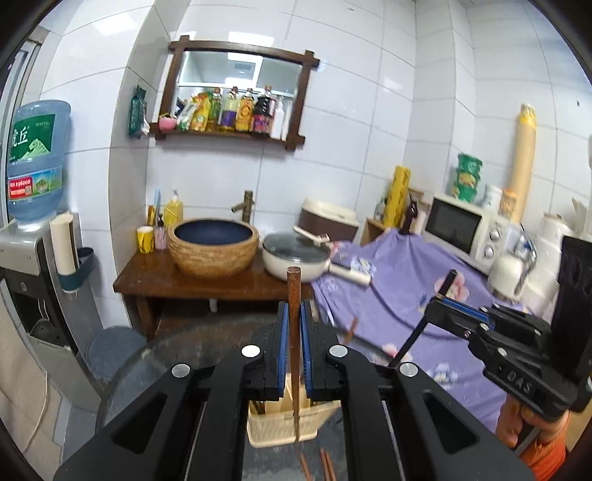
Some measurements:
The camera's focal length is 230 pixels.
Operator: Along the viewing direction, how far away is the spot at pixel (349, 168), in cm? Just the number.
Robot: 122.8
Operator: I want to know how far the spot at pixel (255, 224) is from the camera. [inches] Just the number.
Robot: 47.4
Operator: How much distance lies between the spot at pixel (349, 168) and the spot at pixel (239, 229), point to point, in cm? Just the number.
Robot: 70.9
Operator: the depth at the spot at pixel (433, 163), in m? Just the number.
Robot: 1.057
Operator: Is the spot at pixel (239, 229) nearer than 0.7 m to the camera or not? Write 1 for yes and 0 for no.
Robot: 0
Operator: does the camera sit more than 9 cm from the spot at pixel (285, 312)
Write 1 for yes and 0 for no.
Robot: 1
